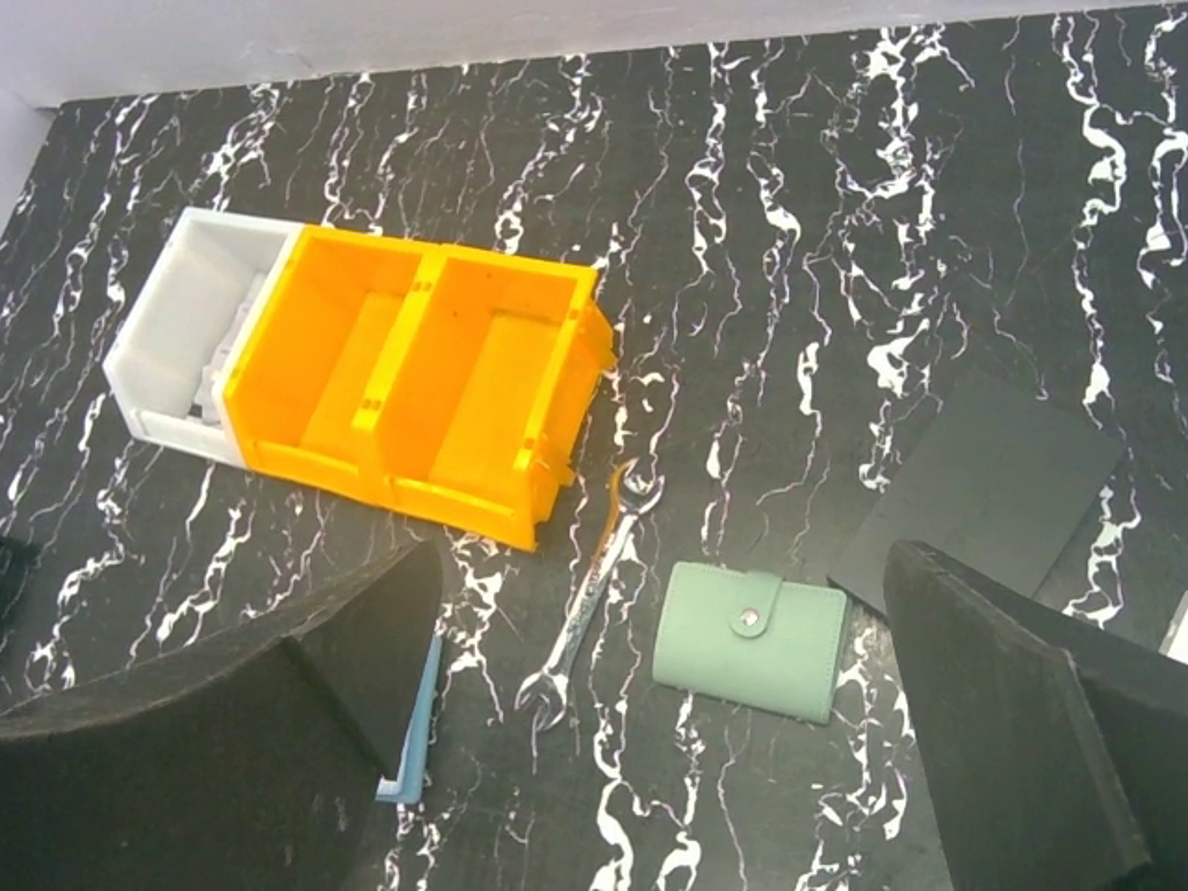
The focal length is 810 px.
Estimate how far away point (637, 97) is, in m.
0.660
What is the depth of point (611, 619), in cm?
51.7
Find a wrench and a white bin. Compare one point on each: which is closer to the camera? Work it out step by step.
Wrench: at (633, 483), depth: about 54.5 cm
White bin: at (225, 255), depth: about 65.6 cm
Comparison: 54.5 < 65.6
Closer: wrench
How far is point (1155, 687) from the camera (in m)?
0.075
